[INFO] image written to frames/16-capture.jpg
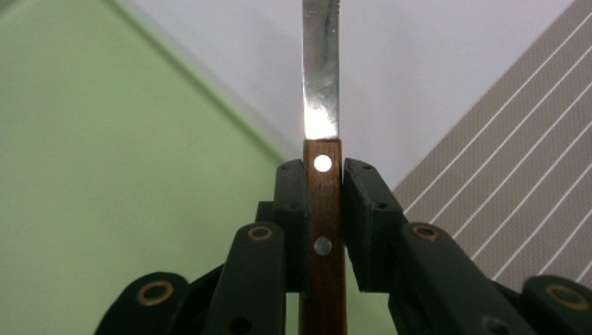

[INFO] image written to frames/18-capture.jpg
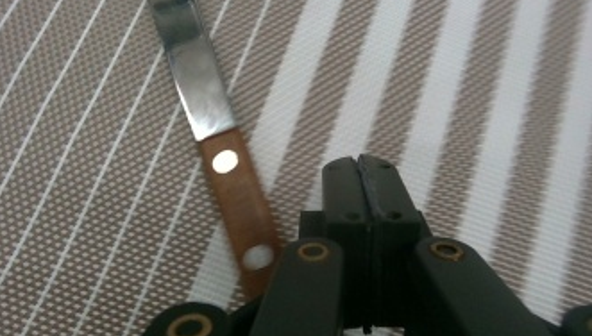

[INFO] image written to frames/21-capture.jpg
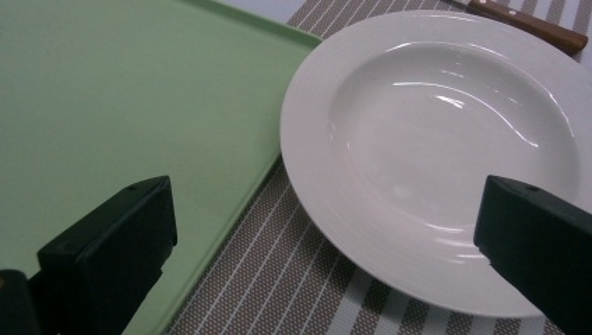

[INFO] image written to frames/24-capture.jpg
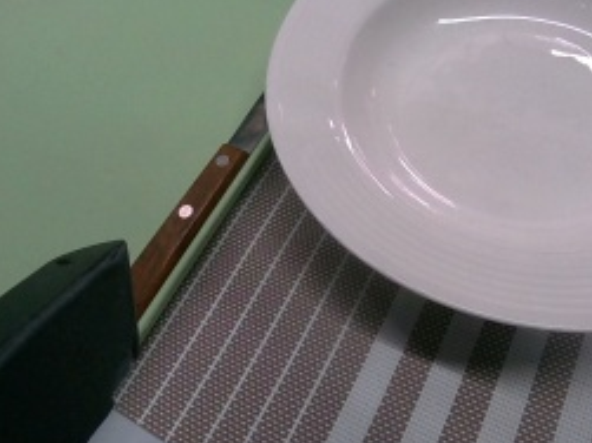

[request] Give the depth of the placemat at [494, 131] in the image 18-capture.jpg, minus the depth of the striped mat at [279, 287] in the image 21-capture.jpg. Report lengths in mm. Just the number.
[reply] -54
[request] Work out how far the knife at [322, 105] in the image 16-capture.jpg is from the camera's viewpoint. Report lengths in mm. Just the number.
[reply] 99
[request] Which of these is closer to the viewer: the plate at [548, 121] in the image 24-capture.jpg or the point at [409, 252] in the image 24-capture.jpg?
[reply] point at [409, 252] in the image 24-capture.jpg
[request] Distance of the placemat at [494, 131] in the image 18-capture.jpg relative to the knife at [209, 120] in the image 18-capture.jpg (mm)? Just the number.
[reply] 92
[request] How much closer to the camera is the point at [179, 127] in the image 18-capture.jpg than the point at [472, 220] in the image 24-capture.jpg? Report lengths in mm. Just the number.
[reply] 76
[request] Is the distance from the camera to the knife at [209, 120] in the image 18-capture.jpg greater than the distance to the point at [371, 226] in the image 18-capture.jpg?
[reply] Yes.
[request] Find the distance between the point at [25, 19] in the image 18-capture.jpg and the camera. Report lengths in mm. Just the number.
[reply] 130
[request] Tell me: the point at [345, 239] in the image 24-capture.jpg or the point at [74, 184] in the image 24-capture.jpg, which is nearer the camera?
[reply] point at [345, 239] in the image 24-capture.jpg
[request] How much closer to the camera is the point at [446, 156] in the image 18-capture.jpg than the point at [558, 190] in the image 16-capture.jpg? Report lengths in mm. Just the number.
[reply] 33
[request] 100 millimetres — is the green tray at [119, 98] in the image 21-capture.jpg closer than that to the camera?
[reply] No.
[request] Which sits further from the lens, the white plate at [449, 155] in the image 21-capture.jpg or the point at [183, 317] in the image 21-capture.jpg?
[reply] white plate at [449, 155] in the image 21-capture.jpg
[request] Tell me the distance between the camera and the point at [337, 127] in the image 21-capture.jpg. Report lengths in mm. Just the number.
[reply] 207
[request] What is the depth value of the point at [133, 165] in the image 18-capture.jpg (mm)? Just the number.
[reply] 120
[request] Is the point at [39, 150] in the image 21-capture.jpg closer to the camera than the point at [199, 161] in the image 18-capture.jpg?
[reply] No.
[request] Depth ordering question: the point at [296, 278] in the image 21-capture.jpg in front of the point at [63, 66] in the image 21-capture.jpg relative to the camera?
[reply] Yes.
